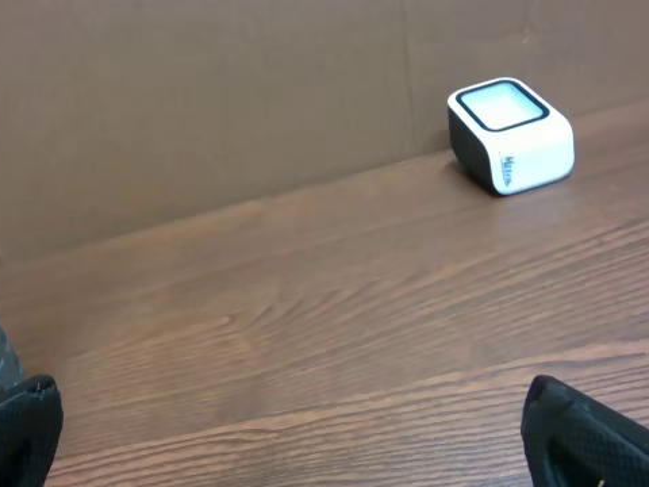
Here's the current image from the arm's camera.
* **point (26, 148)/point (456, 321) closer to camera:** point (456, 321)
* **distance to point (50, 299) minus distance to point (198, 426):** 206 mm
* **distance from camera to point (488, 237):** 425 mm
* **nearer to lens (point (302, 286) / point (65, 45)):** point (302, 286)
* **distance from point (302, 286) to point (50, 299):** 327 mm
